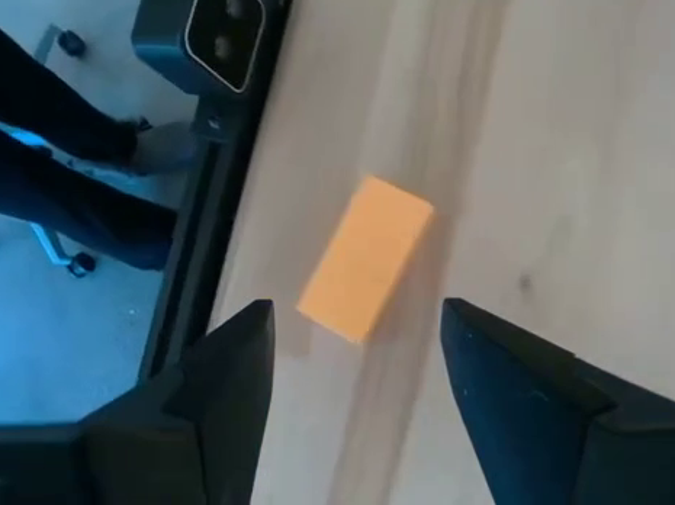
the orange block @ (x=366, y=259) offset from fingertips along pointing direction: 79 millimetres
